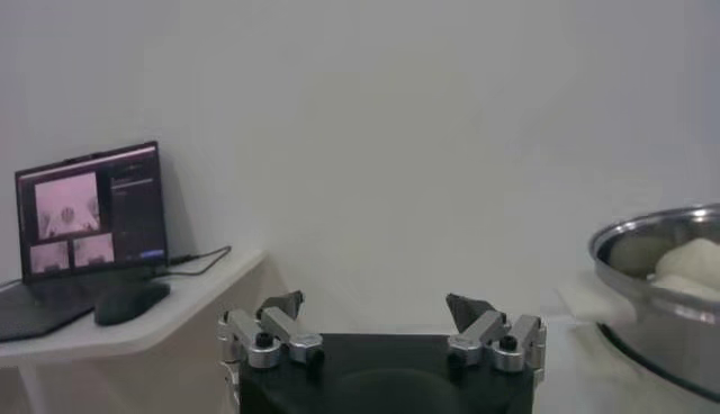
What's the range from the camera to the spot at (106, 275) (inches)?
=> It's 29 in away.
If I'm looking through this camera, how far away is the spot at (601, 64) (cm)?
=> It's 62 cm away.
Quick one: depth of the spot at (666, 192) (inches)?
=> The spot at (666, 192) sits about 25 in away.
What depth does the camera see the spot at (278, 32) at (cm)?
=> 70 cm or so.
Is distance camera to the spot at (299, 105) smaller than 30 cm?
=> No.
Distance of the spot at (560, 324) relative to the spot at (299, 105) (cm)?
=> 61 cm or so.
